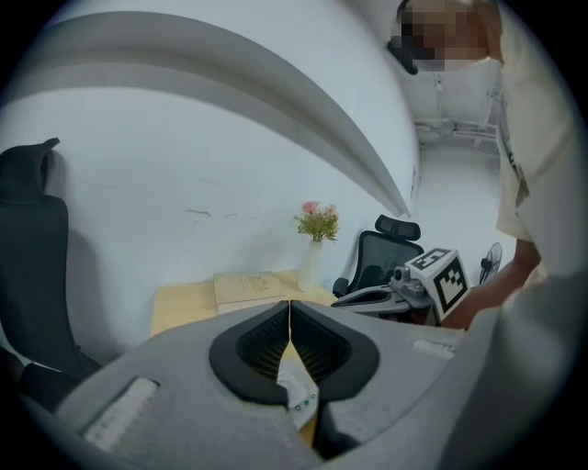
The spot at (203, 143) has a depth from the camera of 0.331 meters.
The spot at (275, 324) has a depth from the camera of 0.081 meters.
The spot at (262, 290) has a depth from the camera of 0.419 meters.
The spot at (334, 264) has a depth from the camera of 0.993 meters.
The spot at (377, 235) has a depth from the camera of 1.040 meters.
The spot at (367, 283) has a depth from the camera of 1.008 meters.
